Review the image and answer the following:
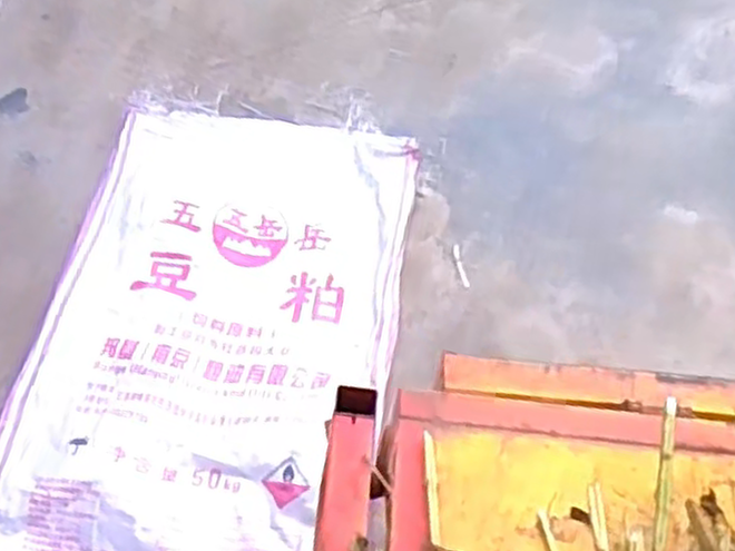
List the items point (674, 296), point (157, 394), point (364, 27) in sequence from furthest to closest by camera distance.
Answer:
1. point (364, 27)
2. point (674, 296)
3. point (157, 394)

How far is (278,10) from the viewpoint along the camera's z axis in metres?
1.927

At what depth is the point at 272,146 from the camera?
168.1 centimetres

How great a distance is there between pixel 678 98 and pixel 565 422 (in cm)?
120.1

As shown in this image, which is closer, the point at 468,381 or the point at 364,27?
the point at 468,381

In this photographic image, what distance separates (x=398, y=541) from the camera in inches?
28.81

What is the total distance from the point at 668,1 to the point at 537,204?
0.646 m

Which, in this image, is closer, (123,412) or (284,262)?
(123,412)

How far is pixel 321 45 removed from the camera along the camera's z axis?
1844mm

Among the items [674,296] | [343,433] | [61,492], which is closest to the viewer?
[343,433]

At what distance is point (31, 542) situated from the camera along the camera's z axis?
4.065 ft

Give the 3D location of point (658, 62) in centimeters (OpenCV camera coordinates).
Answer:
(60.0, -43.8, 185.2)

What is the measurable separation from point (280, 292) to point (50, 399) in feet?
1.423

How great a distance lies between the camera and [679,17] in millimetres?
1911

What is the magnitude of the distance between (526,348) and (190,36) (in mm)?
1011

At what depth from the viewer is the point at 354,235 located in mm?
1569

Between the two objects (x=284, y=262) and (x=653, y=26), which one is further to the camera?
(x=653, y=26)

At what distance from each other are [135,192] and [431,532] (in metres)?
1.094

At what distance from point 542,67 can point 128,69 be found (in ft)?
2.824

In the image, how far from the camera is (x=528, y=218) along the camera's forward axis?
1.625m

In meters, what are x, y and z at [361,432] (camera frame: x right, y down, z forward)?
(-0.006, 0.146, 0.784)

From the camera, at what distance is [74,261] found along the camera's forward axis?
154.5 cm

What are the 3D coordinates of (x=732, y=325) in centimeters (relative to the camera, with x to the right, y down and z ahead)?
(63.3, 9.0, 153.7)
